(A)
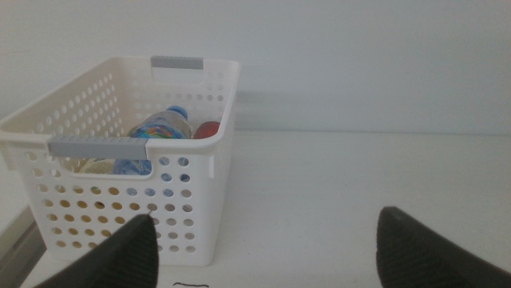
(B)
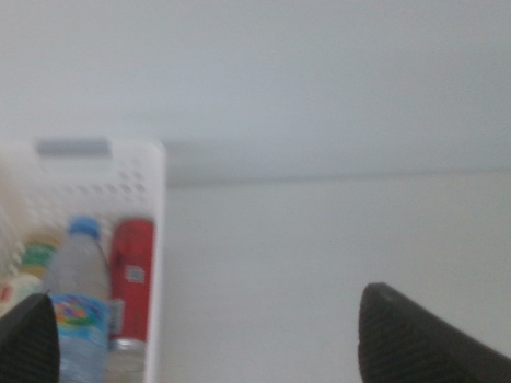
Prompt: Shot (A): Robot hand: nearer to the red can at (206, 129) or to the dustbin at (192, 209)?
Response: The dustbin

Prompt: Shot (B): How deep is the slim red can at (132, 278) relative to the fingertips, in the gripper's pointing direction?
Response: Approximately 31.7 cm

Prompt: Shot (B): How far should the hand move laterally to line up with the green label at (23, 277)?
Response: Left 17.7 cm

